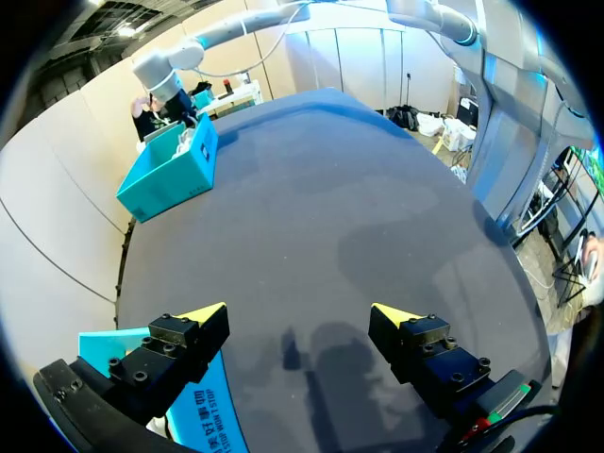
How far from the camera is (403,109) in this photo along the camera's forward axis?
74.75 inches

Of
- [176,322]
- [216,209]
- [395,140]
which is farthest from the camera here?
[395,140]

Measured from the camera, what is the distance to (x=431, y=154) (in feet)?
1.519

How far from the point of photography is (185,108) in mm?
503

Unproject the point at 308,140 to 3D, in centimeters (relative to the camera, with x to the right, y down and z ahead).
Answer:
(2.5, -28.5, 58.0)

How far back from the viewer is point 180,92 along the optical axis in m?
0.451

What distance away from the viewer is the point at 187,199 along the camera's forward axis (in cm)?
51.7

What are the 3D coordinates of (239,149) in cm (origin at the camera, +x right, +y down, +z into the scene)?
(-21.0, -28.1, 62.6)

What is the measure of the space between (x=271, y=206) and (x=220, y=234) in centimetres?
13.0

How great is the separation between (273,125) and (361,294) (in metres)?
0.686

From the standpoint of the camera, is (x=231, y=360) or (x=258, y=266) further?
(x=258, y=266)

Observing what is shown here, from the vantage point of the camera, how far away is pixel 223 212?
17.89 inches

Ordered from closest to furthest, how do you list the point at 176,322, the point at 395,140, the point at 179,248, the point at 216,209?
the point at 176,322 → the point at 179,248 → the point at 216,209 → the point at 395,140

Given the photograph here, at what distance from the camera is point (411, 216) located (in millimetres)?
360

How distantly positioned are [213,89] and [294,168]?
2.218 m

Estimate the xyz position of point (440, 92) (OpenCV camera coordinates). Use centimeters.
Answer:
(188.6, -187.6, 167.9)

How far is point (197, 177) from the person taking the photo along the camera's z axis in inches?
18.75

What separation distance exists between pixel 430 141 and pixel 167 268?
254.7 cm

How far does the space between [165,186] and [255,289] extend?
1.284 ft

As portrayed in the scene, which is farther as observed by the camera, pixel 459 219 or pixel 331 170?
pixel 331 170

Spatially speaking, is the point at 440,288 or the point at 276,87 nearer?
the point at 440,288

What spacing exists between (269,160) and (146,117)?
1788mm

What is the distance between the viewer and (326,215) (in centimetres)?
39.7
